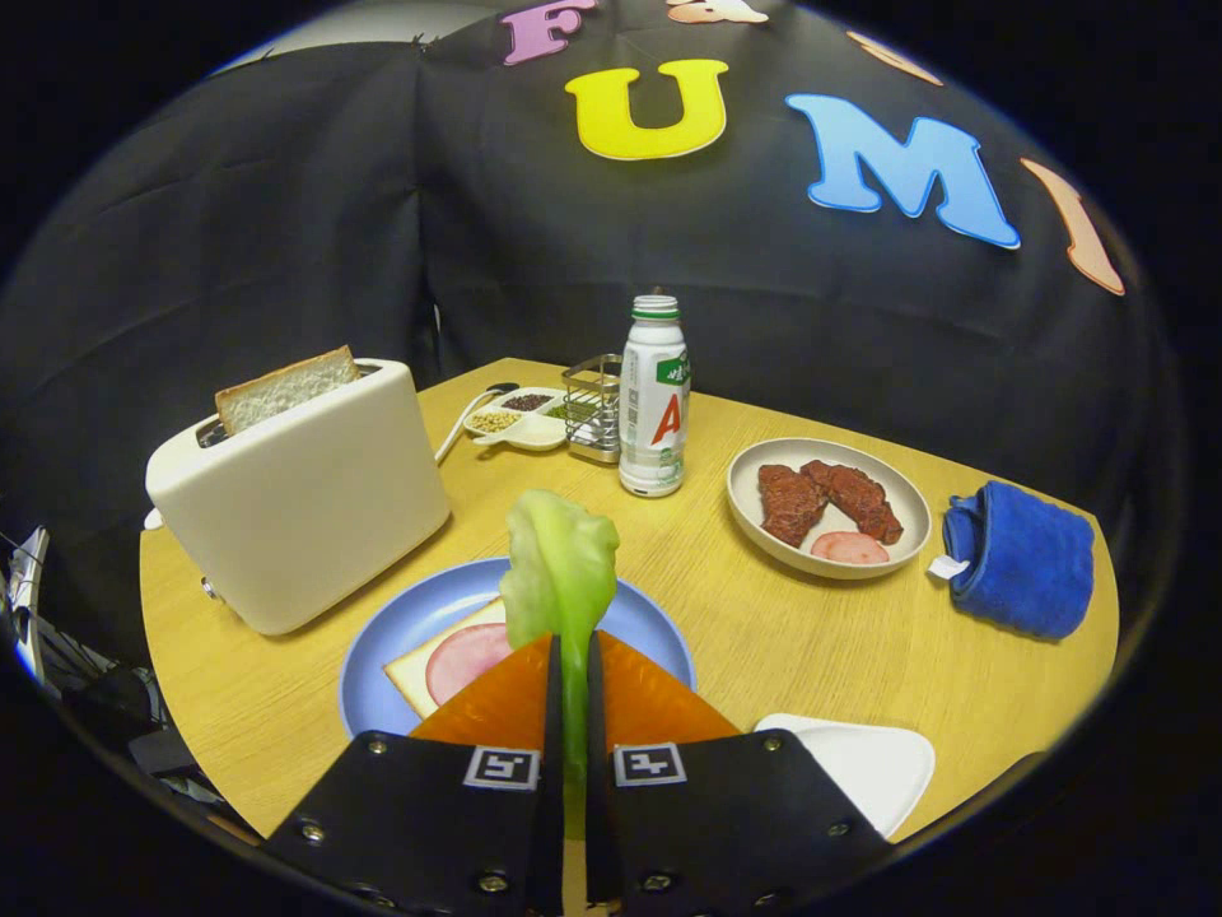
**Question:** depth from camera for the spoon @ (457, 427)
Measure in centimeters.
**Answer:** 53.0 centimeters

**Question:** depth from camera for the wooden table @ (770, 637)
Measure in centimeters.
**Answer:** 24.6 centimeters

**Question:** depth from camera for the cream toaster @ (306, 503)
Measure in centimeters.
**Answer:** 24.5 centimeters

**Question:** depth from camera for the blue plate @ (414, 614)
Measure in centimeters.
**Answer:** 27.1 centimeters

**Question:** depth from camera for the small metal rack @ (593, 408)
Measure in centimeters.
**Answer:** 45.4 centimeters

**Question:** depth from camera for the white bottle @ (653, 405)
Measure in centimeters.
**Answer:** 34.4 centimeters

